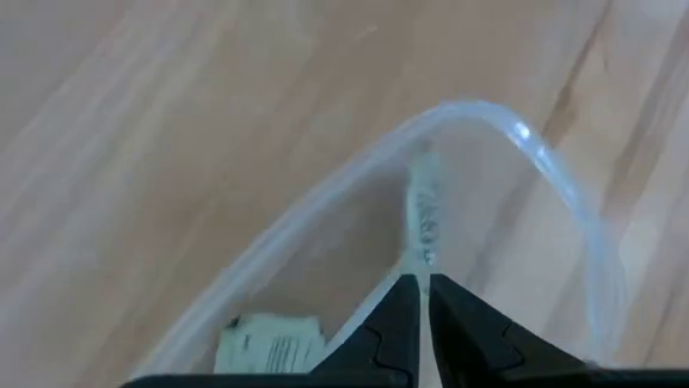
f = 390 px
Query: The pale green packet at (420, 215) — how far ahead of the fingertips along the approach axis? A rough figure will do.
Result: About 3 centimetres.
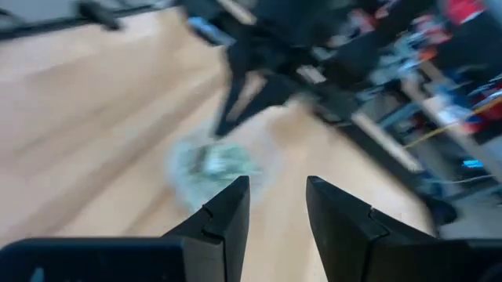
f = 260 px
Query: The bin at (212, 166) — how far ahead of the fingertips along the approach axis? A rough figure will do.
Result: About 19 centimetres.
